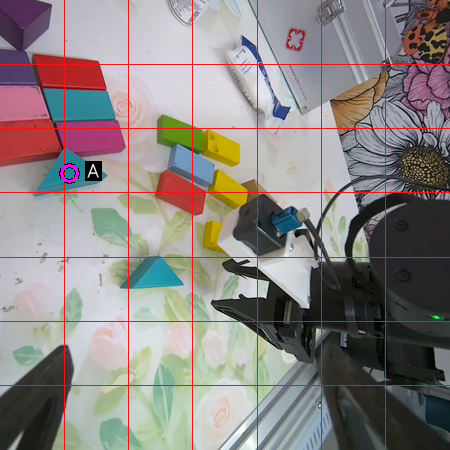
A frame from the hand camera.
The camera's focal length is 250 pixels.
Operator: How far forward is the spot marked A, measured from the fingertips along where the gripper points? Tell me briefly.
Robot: Roughly 145 millimetres ahead of the tips.
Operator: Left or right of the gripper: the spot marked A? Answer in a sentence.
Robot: The answer is left.
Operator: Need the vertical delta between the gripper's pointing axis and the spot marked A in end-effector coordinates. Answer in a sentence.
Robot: Moving 23 millimetres up aligns it.
